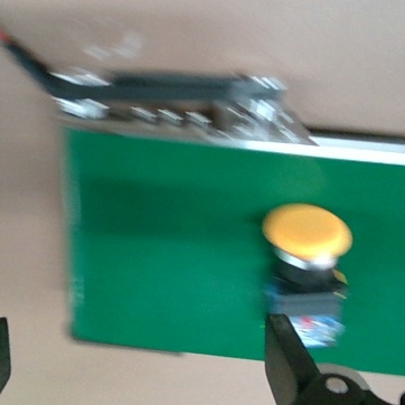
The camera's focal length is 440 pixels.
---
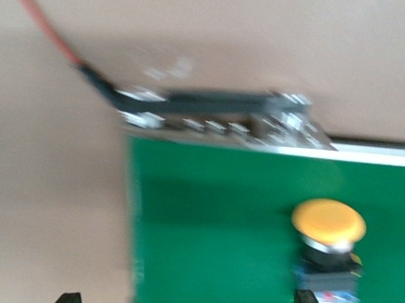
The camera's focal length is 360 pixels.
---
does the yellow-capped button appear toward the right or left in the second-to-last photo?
right
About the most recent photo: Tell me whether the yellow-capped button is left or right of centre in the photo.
right
